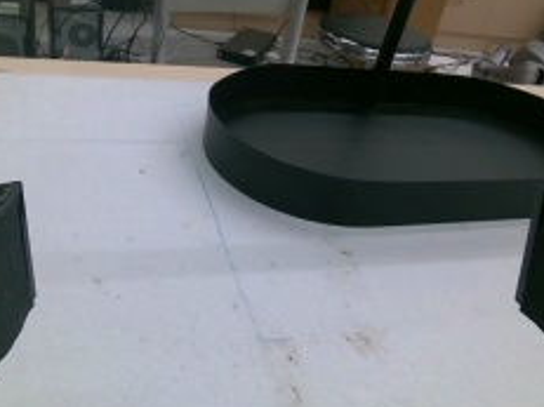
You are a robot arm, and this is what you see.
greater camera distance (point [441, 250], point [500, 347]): point [441, 250]
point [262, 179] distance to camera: 28.3 centimeters
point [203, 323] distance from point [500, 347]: 13.1 centimeters
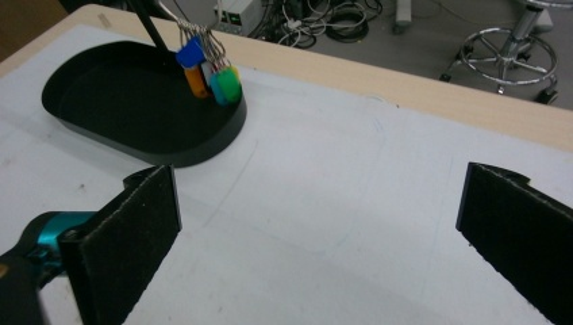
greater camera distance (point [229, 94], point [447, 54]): point [447, 54]
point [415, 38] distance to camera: 143.7 centimeters
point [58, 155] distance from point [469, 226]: 44.5 centimeters
